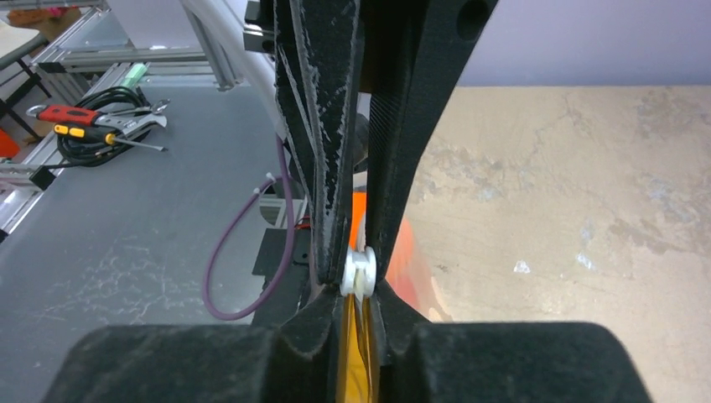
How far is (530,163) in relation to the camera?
1.639ft

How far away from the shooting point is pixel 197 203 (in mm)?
510

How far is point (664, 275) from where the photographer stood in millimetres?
385

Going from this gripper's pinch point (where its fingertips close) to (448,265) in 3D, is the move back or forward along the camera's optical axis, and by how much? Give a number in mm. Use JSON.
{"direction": "forward", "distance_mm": 272}

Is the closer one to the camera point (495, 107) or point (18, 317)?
point (18, 317)

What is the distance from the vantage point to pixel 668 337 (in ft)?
1.144

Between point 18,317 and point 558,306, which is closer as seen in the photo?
point 558,306

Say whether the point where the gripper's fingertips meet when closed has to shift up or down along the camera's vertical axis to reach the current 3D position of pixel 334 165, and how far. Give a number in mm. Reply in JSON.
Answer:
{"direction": "up", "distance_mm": 37}

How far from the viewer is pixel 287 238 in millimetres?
445

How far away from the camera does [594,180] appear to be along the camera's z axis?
470mm

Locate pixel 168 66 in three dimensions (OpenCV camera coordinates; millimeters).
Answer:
(-407, -294, 760)

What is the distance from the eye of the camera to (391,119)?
98mm

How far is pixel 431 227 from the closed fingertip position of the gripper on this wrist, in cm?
32.0

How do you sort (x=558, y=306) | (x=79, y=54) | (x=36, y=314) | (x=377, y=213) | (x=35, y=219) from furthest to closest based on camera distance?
(x=79, y=54) > (x=35, y=219) > (x=36, y=314) > (x=558, y=306) > (x=377, y=213)

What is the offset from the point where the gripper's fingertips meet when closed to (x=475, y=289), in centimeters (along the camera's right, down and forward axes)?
(12.7, 6.5, 25.1)

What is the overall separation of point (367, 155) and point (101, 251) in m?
0.511

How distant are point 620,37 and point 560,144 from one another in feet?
0.682

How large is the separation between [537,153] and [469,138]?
9.6cm

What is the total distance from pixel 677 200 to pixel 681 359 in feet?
0.662

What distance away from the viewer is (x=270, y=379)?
3.1 centimetres

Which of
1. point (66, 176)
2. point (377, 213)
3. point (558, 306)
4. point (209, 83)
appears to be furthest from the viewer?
point (209, 83)

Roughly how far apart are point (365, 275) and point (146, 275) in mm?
437

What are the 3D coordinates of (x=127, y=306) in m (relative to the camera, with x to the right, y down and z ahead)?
(-0.276, 0.117, 0.425)

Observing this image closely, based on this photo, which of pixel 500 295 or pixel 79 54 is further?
pixel 79 54

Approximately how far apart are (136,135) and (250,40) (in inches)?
22.32

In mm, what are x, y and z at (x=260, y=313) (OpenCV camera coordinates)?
(-112, 117, 398)

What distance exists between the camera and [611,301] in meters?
0.375
